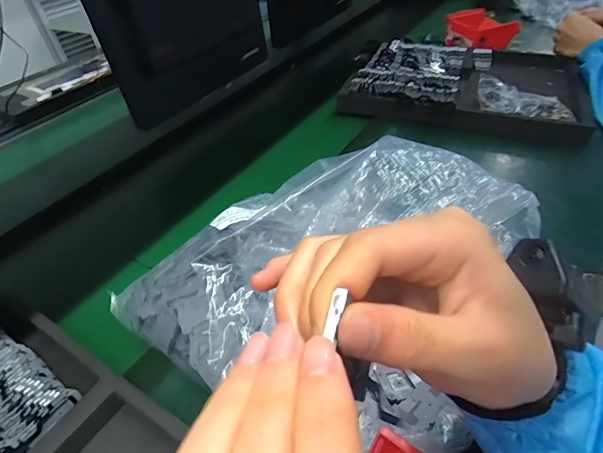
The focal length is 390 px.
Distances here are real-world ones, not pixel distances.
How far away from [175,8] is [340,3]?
54.2 centimetres

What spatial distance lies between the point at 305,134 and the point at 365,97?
129 mm

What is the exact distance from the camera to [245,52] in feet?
2.655

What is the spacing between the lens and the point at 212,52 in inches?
28.68

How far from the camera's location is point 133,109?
644 mm

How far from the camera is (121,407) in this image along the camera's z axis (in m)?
0.338

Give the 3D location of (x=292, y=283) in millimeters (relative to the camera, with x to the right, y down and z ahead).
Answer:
(-3, 20, 136)

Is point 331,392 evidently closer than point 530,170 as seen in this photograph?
Yes

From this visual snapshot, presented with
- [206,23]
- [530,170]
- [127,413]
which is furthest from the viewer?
[206,23]

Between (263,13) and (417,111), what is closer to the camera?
(417,111)

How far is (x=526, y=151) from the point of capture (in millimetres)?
625

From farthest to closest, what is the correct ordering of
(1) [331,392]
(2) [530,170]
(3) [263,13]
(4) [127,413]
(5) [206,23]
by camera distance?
(3) [263,13]
(5) [206,23]
(2) [530,170]
(4) [127,413]
(1) [331,392]

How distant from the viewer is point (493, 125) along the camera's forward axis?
2.097ft

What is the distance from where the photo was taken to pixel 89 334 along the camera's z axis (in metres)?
0.463

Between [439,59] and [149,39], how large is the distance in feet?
1.758

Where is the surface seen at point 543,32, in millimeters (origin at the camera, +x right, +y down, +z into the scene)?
(567, -454, 897)

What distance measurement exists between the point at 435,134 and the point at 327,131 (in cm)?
19.8

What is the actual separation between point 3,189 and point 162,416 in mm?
747

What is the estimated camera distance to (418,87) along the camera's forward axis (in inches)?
26.99

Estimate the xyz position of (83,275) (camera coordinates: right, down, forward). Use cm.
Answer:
(-48.9, 10.9, 86.7)

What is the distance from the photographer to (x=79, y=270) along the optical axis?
0.863m

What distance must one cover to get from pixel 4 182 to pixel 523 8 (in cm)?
128.1
